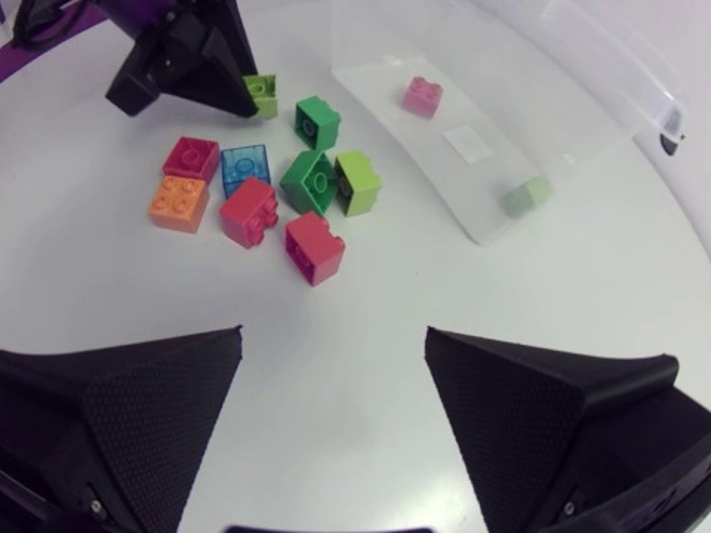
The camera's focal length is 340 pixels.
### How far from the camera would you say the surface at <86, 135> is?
About 8.7 in.

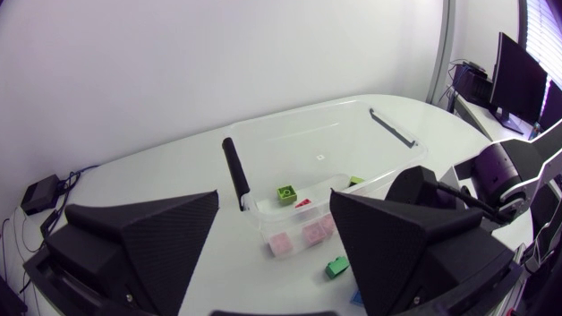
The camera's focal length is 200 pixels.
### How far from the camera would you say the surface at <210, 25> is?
About 17.3 in.

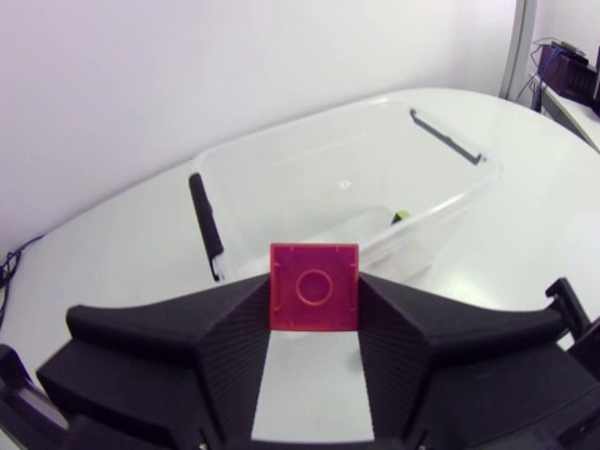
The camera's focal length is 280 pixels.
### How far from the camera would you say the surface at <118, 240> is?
About 17.9 in.

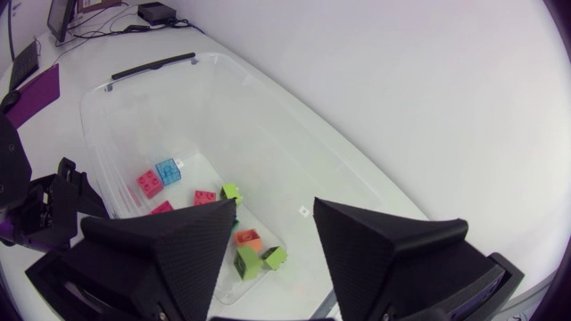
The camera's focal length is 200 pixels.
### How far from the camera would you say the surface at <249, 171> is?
About 10.7 in.

